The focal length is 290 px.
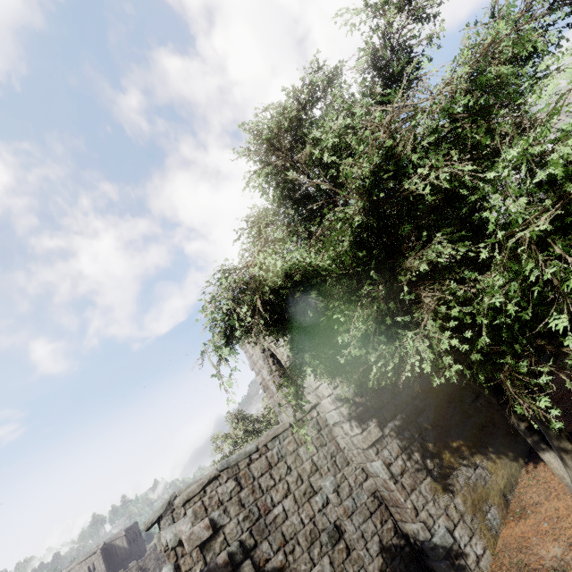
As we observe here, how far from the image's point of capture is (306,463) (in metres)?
8.72

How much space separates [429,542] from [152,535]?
8563 centimetres

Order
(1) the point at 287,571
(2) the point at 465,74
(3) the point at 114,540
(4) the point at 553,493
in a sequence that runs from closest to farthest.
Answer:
(2) the point at 465,74 → (1) the point at 287,571 → (4) the point at 553,493 → (3) the point at 114,540

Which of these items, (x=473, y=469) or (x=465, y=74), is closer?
(x=465, y=74)

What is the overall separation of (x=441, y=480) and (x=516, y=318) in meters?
7.01

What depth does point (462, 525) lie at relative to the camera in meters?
7.77

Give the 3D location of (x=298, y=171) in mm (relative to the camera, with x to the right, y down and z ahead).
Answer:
(273, -2417, 6020)

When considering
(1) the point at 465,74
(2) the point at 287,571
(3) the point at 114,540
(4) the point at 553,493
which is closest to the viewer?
(1) the point at 465,74

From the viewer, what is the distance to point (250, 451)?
8461 mm

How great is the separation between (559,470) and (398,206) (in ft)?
21.5

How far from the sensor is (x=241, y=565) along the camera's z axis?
7039mm

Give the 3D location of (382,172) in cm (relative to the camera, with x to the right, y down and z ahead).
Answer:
(126, -149, 375)

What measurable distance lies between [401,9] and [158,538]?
15.6 m

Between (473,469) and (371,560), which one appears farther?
(473,469)

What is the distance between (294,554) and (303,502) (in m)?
1.11

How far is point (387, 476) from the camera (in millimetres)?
7883

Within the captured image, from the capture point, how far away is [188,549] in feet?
22.6

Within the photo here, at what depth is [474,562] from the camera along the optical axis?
24.1ft

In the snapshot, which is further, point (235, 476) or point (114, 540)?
point (114, 540)

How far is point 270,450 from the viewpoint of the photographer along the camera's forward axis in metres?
8.64

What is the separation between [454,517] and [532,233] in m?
8.70

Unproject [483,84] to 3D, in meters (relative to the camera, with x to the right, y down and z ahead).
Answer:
(1.96, -2.01, 2.85)

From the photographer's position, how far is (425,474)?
825 cm
